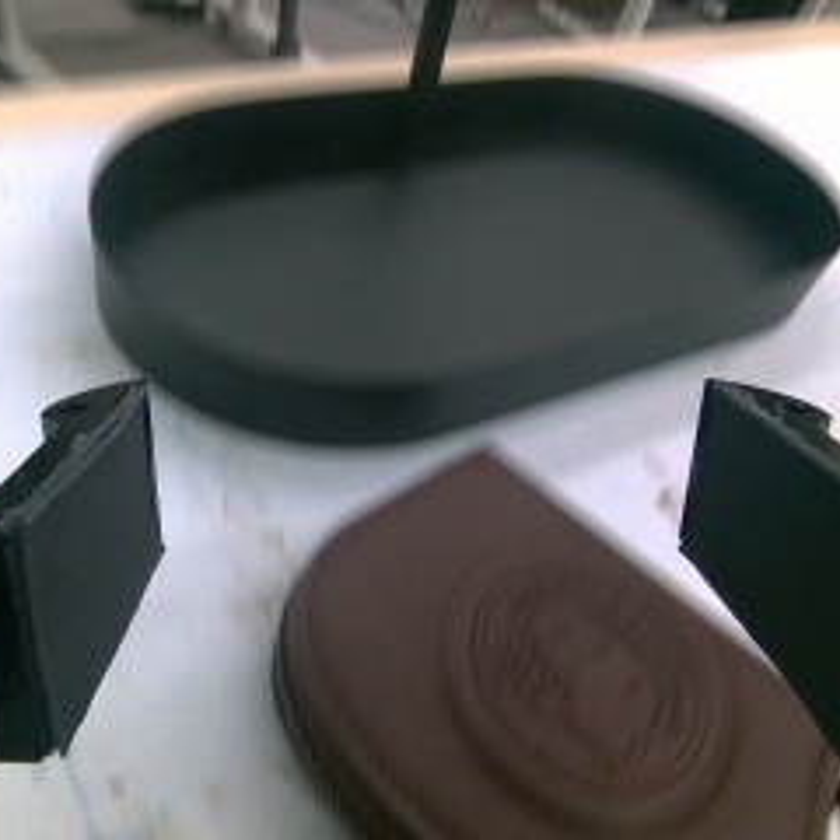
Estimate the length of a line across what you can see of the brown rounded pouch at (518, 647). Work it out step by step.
Real size ≈ 9.6 cm
Endpoints: (278, 647), (736, 647)
Size in pixels = 736 − 278 = 458 px
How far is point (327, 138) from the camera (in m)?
0.305
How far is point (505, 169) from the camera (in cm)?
33.9
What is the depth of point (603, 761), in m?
0.139
